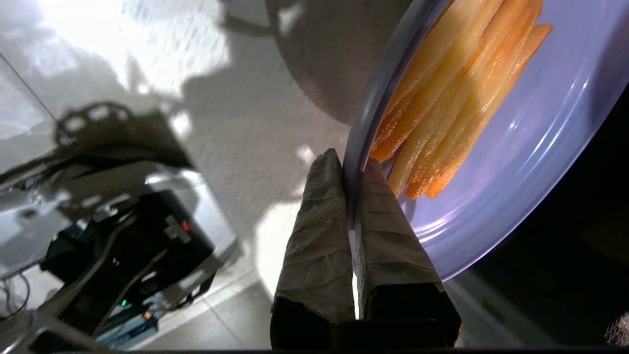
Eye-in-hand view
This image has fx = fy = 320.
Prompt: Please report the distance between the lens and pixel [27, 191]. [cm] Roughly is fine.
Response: 73cm.

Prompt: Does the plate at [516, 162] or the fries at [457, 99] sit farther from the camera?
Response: The plate.

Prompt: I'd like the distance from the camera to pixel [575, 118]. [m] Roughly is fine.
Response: 0.21m.

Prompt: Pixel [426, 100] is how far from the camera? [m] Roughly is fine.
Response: 0.14m.

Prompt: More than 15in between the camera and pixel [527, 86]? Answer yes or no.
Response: No.

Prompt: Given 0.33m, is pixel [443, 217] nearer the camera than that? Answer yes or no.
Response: Yes.

